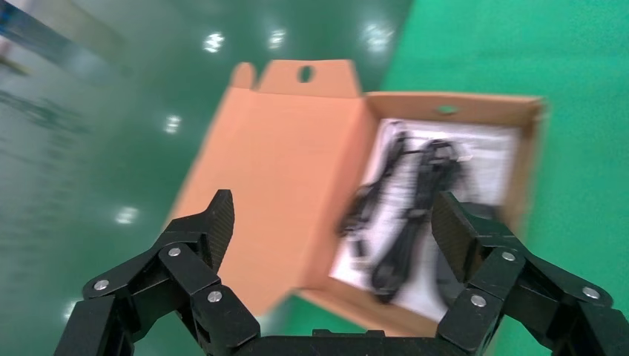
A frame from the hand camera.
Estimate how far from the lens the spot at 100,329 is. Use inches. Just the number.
3.1
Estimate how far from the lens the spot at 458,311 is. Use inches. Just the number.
3.2
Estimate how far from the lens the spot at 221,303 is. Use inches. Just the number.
3.3
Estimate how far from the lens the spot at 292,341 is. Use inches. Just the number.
2.8
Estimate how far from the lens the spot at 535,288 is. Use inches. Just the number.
4.0
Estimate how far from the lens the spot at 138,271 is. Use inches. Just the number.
3.9
